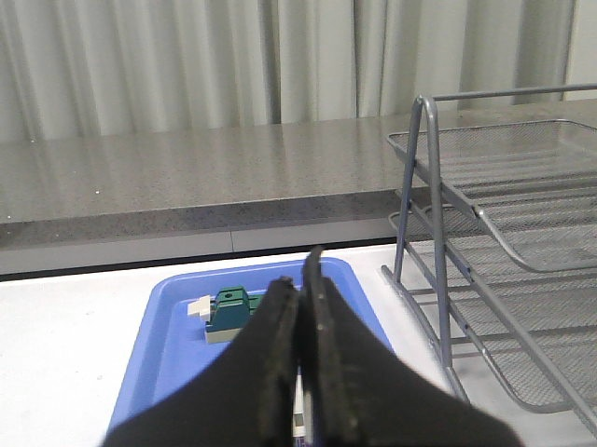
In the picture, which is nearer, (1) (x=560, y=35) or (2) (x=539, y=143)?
(2) (x=539, y=143)

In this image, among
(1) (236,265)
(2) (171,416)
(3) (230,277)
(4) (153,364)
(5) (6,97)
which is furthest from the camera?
(5) (6,97)

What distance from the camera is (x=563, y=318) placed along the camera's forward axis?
492 mm

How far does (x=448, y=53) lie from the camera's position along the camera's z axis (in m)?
1.334

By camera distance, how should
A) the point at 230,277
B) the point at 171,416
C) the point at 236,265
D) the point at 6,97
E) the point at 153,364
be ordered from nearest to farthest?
1. the point at 171,416
2. the point at 153,364
3. the point at 230,277
4. the point at 236,265
5. the point at 6,97

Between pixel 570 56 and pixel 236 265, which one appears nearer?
pixel 236 265

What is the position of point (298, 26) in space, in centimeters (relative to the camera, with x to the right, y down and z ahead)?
(0.0, -49.5, 128.8)

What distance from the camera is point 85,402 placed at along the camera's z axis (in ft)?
1.507

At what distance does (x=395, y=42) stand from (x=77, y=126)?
36.44 inches

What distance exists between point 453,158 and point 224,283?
364 millimetres

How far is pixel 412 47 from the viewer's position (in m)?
1.351

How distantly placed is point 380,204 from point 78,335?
46.0cm

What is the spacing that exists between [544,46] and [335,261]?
1125 millimetres

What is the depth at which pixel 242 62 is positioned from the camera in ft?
4.323

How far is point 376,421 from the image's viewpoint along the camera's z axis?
6.1 centimetres

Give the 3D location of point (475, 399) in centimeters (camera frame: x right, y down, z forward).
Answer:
(16.8, 18.8, 44.0)

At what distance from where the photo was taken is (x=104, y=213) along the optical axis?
27.29 inches

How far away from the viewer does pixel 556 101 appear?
122.0cm

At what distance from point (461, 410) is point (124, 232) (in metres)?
0.702

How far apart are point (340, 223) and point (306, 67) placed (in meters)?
0.739

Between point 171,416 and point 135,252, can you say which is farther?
point 135,252

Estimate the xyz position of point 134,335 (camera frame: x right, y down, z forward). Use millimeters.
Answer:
(-199, 161, 557)

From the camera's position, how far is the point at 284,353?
0.279 ft
